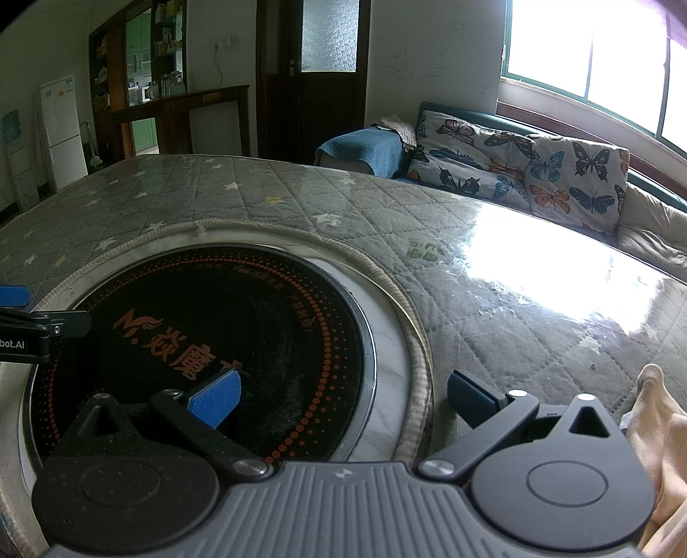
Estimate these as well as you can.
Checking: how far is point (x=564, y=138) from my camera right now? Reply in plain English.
From the viewpoint of this photo, point (x=564, y=138) is 1.14 m away.
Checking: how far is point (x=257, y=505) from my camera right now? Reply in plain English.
From the viewpoint of this photo, point (x=257, y=505) is 0.05 m away.
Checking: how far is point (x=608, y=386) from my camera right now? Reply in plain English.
From the viewpoint of this photo, point (x=608, y=386) is 0.15 m away.
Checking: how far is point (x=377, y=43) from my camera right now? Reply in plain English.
From the viewpoint of this photo, point (x=377, y=43) is 1.44 m away.
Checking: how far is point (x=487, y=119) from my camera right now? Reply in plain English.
From the viewpoint of this photo, point (x=487, y=119) is 1.37 m away.
